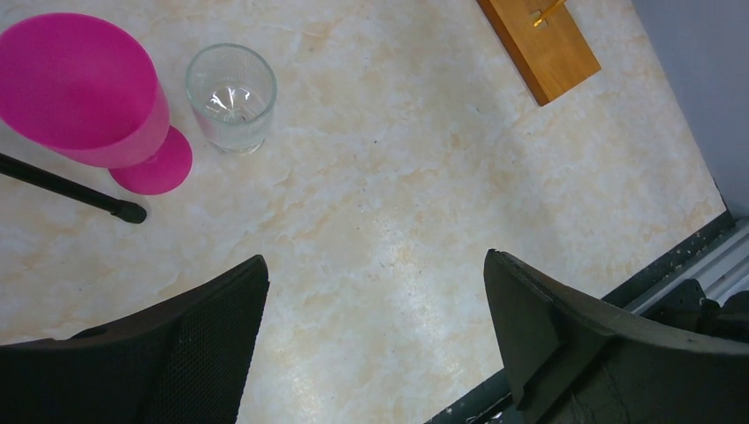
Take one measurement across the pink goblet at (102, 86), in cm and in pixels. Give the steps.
True size: about 8.2 cm
Edge pixels: (67, 156), (129, 34)
Size in pixels = sqrt((129 - 67)^2 + (156 - 34)^2) = 137 px
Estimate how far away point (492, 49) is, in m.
0.522
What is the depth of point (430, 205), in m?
0.460
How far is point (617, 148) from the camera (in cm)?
57.1
